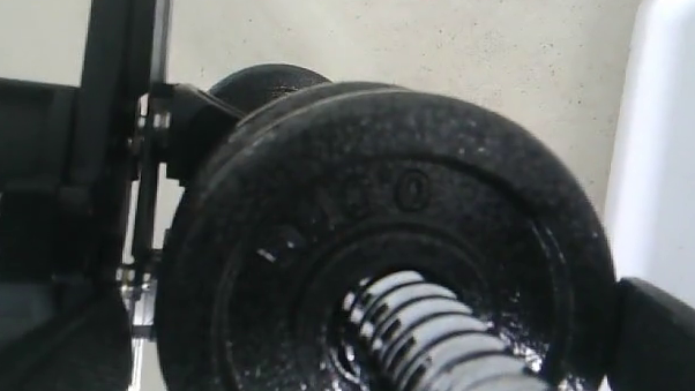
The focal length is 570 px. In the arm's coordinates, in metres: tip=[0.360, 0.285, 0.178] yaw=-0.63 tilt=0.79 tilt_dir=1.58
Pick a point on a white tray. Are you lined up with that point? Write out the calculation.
White tray: at (670, 188)
Where the gripper would land if it went straight down: (369, 326)
Gap right in the picture ≈ 0.055 m
Gap up in the picture ≈ 0.061 m
Picture right, in the arm's axes = (cos(yaw), sin(yaw)) = (cos(-0.63), sin(-0.63)) = (0.808, -0.589)
Picture up, in the arm's axes = (-sin(yaw), cos(yaw)) = (0.589, 0.808)
Move = gap right × picture right + gap up × picture up = 0.055 × (0.808, -0.589) + 0.061 × (0.589, 0.808) = (0.080, 0.017) m
New position = tip + move = (0.360, 0.285) + (0.080, 0.017) = (0.440, 0.302) m
Length of the move = √(0.080² + 0.017²) = 0.082 m
Lined up (within 0.02 m)? 0.082 ≥ 0.02, so no
